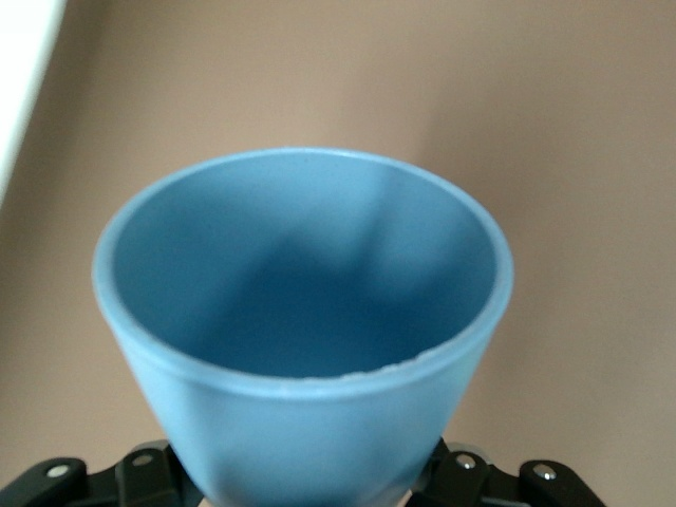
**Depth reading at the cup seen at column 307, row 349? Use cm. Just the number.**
17.9

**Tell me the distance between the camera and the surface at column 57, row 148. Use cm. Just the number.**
40.0

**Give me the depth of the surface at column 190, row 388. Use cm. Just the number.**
7.8

